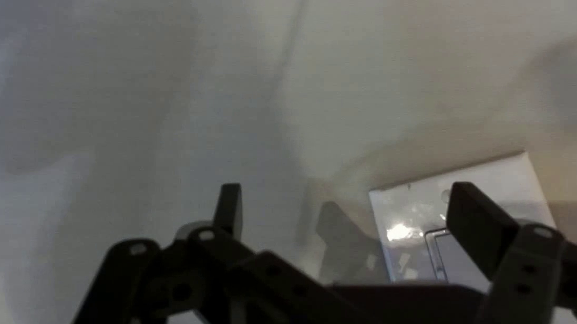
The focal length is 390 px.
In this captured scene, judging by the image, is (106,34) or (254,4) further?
(106,34)

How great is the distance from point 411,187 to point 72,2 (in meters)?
0.35

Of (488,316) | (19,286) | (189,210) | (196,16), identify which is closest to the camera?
(488,316)

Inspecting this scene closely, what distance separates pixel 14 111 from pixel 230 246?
1.195ft

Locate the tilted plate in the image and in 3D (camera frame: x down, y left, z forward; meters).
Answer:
(404, 206), at (0.023, -0.061, 0.204)

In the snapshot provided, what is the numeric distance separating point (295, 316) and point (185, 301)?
0.05 metres

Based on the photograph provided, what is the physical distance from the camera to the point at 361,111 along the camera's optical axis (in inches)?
8.93

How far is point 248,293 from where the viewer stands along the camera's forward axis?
0.09 metres

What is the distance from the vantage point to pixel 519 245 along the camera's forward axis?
0.11m

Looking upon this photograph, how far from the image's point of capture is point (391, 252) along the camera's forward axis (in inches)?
7.99

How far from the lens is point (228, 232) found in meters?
0.12

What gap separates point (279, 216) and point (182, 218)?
0.08 meters

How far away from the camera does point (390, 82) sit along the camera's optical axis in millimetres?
222

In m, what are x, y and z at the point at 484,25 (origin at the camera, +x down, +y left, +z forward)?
(-0.070, -0.101, 0.203)

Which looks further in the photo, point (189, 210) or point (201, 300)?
point (189, 210)

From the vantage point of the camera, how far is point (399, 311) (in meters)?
0.09

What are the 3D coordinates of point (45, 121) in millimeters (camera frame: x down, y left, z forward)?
(-37, 221, 345)

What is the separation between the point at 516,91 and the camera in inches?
7.66
